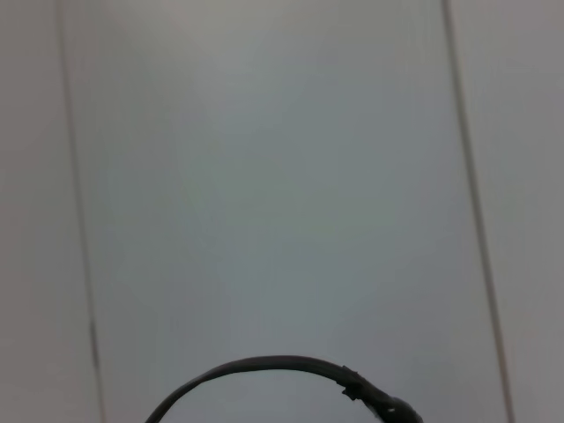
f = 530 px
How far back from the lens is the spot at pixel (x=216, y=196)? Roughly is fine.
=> Approx. 20 inches.
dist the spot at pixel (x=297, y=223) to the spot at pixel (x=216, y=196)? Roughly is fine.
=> Approx. 3 inches.
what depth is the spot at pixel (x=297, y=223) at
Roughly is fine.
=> Approx. 18 inches.
